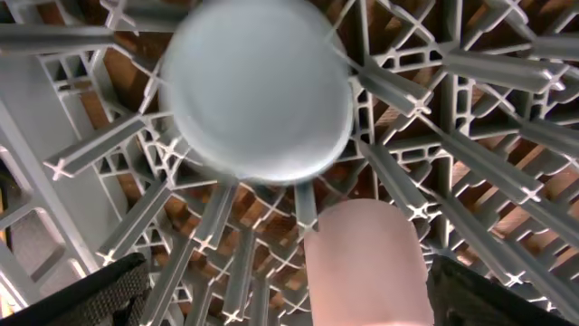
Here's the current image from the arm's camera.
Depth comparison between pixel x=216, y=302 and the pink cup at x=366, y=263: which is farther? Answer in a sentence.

I'd go with pixel x=216, y=302.

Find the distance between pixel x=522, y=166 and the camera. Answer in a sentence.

The depth is 225 millimetres.

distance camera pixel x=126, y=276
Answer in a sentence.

That's 82 millimetres.

